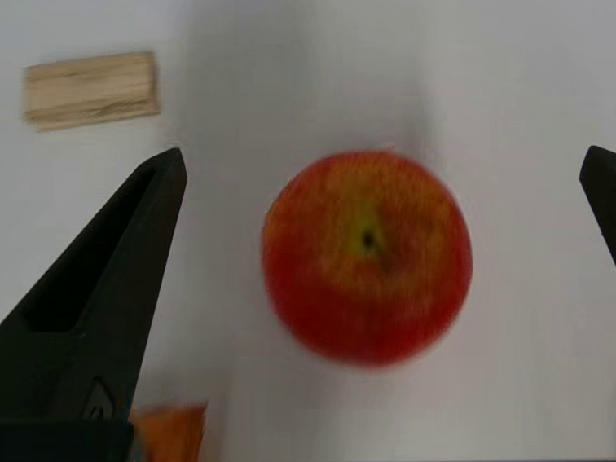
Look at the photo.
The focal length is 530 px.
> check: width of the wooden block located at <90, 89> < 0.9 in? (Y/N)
N
